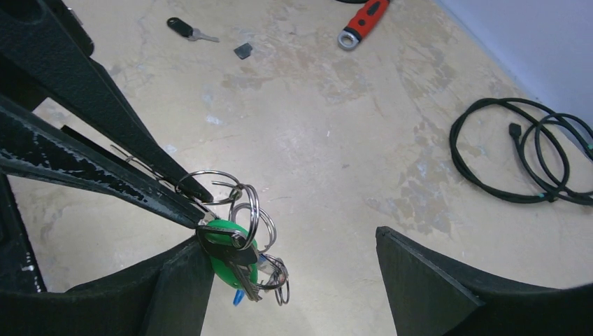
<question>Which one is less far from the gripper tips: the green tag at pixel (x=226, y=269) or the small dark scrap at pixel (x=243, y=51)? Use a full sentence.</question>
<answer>Of the green tag at pixel (x=226, y=269) and the small dark scrap at pixel (x=243, y=51), the manipulator's fingertips sit nearer to the green tag.</answer>
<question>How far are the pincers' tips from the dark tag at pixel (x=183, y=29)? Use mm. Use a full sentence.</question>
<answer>The dark tag at pixel (x=183, y=29) sits 441 mm from the gripper's fingertips.</answer>
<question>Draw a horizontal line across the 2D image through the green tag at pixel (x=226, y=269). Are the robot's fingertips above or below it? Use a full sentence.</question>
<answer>The robot's fingertips appear above the green tag at pixel (x=226, y=269) in the 2D image.</answer>
